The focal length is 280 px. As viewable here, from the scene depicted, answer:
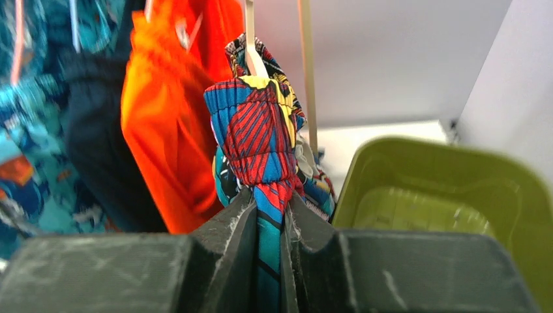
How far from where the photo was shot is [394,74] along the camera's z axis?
2.183ft

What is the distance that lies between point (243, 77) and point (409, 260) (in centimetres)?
9.8

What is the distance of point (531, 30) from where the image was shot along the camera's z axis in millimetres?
494

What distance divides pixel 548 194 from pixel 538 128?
16.2 centimetres

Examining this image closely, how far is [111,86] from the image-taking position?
279 mm

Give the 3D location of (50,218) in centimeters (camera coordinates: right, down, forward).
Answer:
(-24.3, 6.8, 30.1)

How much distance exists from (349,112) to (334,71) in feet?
0.445

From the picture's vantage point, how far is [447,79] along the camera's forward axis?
66.6 centimetres

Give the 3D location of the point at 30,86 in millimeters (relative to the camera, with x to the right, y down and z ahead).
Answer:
(-254, -72, 290)

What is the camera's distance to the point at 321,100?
73.4cm

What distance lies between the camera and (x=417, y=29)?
1.912 feet

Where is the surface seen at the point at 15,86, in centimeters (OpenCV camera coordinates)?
(-26.4, -7.0, 28.5)

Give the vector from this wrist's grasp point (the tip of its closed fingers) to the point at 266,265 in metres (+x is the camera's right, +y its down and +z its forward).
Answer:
(0.000, 0.019, -0.054)

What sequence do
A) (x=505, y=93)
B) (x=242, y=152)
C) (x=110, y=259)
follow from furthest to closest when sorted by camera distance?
(x=505, y=93)
(x=242, y=152)
(x=110, y=259)

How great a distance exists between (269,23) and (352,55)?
0.650 ft

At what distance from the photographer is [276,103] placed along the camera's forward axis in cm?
11.6

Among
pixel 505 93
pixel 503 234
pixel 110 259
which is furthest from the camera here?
pixel 505 93

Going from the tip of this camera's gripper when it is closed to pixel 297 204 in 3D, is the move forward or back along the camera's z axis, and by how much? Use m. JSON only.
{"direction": "back", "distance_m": 0.040}

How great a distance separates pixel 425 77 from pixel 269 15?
1.292ft

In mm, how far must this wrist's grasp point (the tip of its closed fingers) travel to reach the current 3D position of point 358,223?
459

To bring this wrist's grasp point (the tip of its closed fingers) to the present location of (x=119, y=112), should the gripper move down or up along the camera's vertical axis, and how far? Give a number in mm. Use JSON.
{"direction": "up", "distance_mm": 61}

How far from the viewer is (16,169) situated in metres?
0.268

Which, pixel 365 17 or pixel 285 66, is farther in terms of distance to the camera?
pixel 285 66

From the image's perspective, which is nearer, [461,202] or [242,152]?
[242,152]

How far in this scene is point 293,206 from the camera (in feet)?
0.351

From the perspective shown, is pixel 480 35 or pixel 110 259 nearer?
pixel 110 259

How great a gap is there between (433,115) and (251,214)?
0.789m
